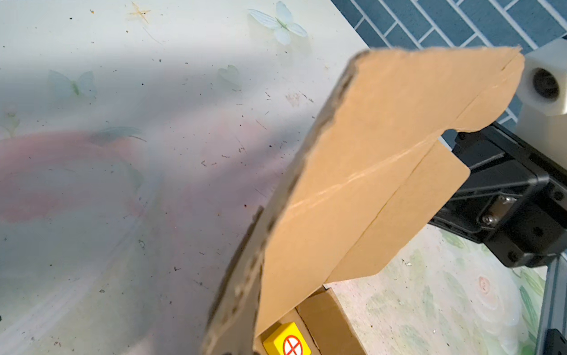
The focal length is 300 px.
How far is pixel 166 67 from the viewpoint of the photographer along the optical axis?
36.2cm

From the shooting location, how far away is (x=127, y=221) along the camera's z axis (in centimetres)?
25.6

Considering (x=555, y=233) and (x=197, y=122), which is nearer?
(x=555, y=233)

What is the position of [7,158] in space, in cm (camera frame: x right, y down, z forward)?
(-23.3, -1.6, 22.4)

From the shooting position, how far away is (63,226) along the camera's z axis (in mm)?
225

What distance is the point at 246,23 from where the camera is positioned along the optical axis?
19.43 inches

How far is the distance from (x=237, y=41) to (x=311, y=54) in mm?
153

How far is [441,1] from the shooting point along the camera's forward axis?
659 mm

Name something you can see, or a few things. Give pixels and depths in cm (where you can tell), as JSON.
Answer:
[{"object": "cardboard", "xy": [357, 184]}, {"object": "tiny yellow cube", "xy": [287, 349], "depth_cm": 26.5}]

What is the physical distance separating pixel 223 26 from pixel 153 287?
0.370 metres

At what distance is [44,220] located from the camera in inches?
8.65

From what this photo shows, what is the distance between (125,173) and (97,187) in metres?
0.028

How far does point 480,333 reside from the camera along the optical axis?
0.455 meters

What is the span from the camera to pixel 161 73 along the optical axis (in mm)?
354

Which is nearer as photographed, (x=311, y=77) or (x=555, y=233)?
(x=555, y=233)

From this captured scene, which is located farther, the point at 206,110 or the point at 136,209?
the point at 206,110

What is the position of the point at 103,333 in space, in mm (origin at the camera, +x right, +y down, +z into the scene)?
(-138, 111, 209)

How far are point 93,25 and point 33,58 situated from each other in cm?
8.2
